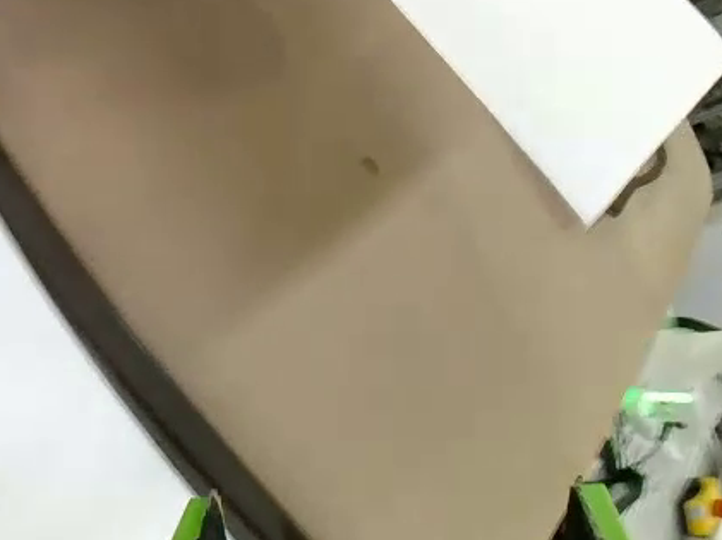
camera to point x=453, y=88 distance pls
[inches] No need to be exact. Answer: The depth is 21 in.
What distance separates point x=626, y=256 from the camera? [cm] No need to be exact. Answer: It's 66 cm away.
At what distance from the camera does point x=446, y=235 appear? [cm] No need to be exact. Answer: The camera is 49 cm from point x=446, y=235.
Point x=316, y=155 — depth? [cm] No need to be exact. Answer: Its depth is about 43 cm.
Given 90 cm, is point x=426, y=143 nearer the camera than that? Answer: Yes.
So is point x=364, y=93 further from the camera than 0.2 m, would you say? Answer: Yes.
